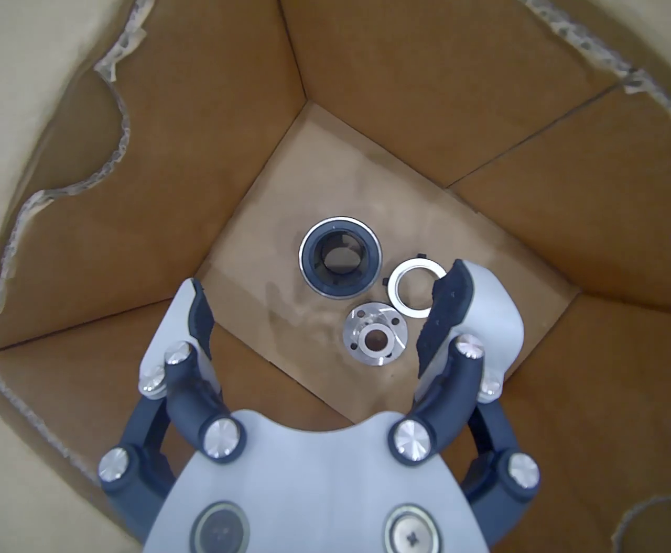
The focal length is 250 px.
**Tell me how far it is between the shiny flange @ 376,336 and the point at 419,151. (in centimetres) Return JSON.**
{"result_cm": 15}

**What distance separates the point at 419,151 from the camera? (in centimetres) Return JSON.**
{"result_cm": 18}

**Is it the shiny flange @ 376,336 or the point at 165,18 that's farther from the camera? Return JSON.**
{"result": "shiny flange @ 376,336"}

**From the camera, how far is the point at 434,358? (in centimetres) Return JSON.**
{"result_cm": 8}

